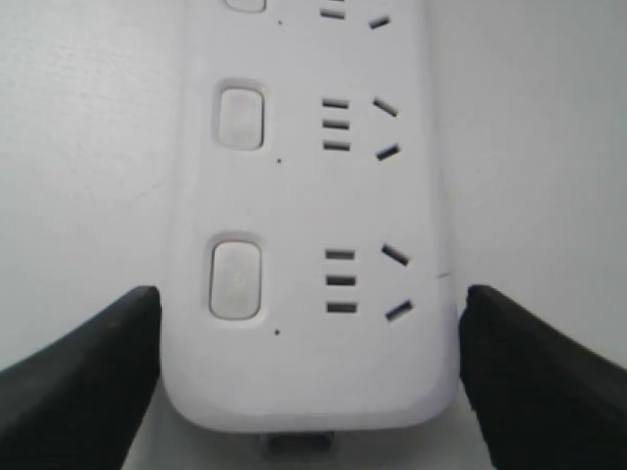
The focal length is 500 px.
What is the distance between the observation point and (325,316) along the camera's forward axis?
11.8cm

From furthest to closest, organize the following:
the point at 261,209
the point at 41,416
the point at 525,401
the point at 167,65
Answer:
the point at 167,65 > the point at 261,209 > the point at 525,401 > the point at 41,416

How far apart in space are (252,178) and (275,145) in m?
0.01

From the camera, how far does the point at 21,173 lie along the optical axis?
0.14 m

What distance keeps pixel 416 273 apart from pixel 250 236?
42 mm

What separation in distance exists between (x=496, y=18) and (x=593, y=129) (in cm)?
5.4

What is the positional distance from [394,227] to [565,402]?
2.27 inches

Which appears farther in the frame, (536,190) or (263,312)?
(536,190)

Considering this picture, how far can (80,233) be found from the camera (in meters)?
0.14

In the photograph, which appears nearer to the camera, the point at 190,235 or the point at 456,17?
the point at 190,235

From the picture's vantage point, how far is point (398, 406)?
0.12 meters

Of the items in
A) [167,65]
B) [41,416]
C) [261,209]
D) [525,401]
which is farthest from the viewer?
[167,65]

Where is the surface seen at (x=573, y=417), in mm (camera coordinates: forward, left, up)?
(78, -39, -27)

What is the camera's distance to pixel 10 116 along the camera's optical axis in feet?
0.46

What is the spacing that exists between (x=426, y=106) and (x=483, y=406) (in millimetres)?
78

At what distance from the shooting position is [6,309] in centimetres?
12.8

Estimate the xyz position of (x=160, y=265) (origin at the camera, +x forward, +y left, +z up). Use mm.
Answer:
(138, 42, -8)

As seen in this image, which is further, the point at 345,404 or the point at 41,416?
the point at 345,404

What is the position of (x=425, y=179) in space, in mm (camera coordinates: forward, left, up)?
(133, -30, 15)

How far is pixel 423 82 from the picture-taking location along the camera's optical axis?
0.461 feet

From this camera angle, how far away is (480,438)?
144mm

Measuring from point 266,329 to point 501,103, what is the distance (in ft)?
0.39

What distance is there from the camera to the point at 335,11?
13.9 centimetres
